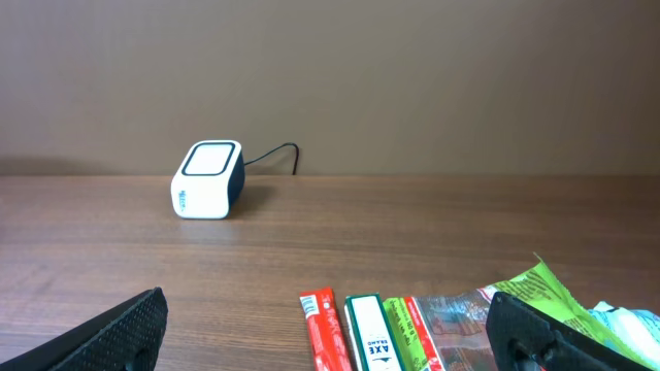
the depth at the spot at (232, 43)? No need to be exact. 0.55 meters
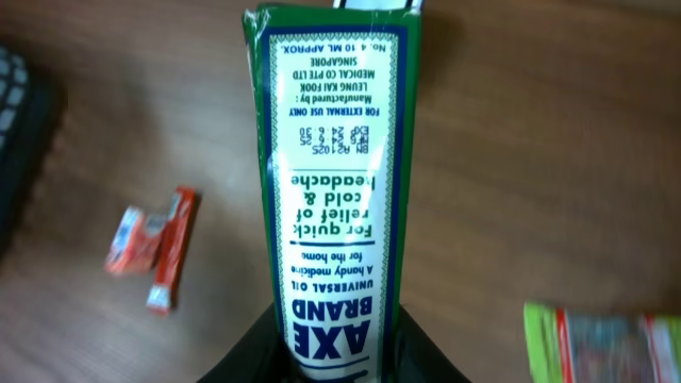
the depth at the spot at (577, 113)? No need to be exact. 0.37 meters
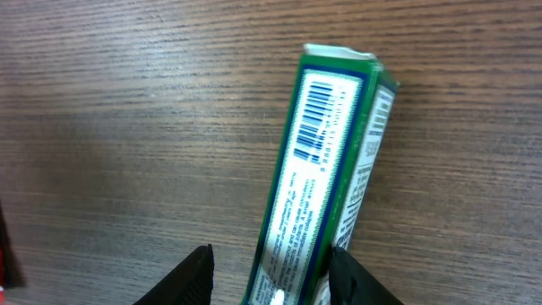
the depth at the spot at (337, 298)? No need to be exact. 0.08 meters
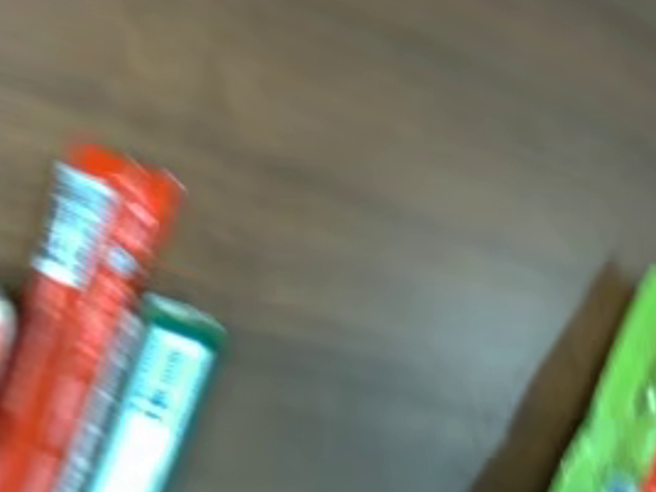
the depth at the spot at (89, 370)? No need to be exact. 0.24 meters
